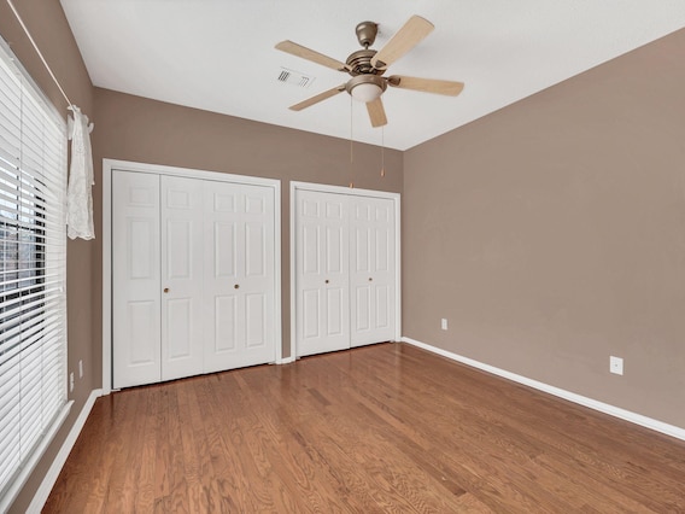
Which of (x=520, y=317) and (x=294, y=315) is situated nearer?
(x=520, y=317)

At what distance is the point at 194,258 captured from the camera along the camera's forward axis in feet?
11.3

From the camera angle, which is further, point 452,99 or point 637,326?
point 452,99

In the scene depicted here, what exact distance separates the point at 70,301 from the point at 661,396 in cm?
397

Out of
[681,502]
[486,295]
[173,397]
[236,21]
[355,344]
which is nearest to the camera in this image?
[681,502]

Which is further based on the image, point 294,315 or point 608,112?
point 294,315

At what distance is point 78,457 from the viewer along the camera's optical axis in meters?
2.13

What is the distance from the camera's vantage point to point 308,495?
1763 millimetres

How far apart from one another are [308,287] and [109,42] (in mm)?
2702

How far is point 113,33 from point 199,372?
2.82 metres

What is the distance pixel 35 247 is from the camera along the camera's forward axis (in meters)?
1.84

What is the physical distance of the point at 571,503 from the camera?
1.64 meters

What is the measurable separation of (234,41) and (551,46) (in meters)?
2.19

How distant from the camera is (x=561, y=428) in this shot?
2345mm

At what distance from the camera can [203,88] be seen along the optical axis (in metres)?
3.06

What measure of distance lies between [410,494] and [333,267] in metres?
2.74

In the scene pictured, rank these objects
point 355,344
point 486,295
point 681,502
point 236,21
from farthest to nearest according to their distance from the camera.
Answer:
1. point 355,344
2. point 486,295
3. point 236,21
4. point 681,502

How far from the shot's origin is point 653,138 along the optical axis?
7.67ft

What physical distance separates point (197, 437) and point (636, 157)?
3602mm

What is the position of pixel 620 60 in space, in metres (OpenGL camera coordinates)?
(2.04, 1.43, -2.47)

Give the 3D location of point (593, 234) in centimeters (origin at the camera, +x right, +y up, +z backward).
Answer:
(198, 17, -266)

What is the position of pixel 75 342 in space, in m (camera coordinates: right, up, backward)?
(-1.79, -0.57, -2.43)

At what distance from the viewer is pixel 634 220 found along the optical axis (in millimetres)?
2431
